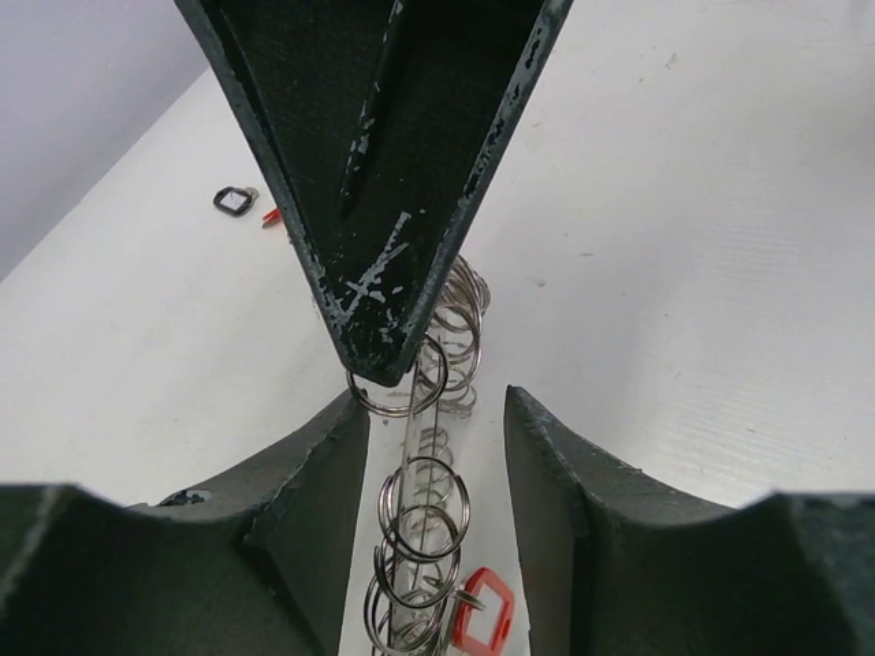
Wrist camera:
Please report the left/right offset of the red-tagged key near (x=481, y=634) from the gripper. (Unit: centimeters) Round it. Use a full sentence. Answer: The TCP must translate sideways to align with the red-tagged key near (x=481, y=634), by 2 centimeters right.
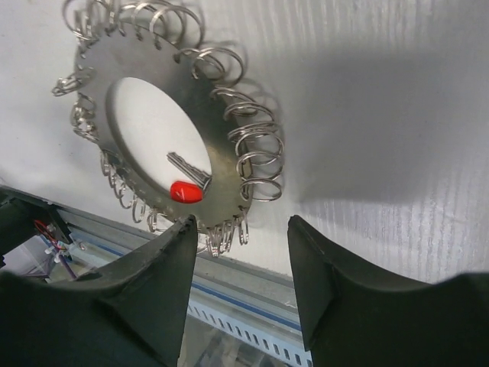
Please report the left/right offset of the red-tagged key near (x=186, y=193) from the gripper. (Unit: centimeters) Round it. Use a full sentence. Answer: The TCP must translate sideways to align with the red-tagged key near (x=186, y=193), by 4 centimeters left.
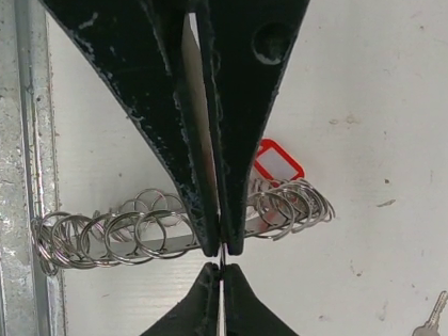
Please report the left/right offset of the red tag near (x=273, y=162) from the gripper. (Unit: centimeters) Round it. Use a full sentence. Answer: The TCP must translate sideways to align with the red tag near (x=273, y=162), by 3 centimeters right.
